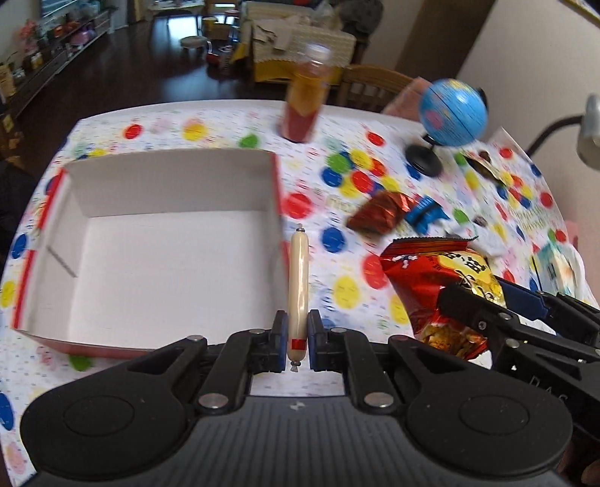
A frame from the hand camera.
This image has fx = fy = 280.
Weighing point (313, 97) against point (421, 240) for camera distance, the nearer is point (421, 240).
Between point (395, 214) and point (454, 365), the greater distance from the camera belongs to point (395, 214).
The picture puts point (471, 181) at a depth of 551 millimeters.
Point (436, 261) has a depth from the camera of 162 millimeters.
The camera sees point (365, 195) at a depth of 463 millimeters.
